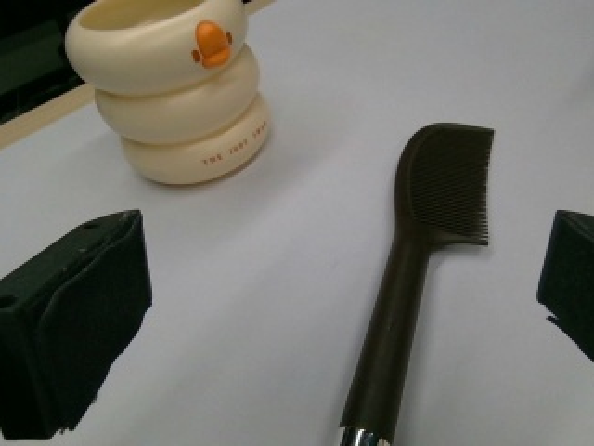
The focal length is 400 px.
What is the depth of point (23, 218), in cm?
25.8
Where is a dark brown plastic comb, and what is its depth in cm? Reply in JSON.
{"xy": [442, 168], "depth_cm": 23.3}
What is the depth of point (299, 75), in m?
0.34
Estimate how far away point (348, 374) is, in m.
0.16
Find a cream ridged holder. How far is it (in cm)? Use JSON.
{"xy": [164, 58], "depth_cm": 20.0}
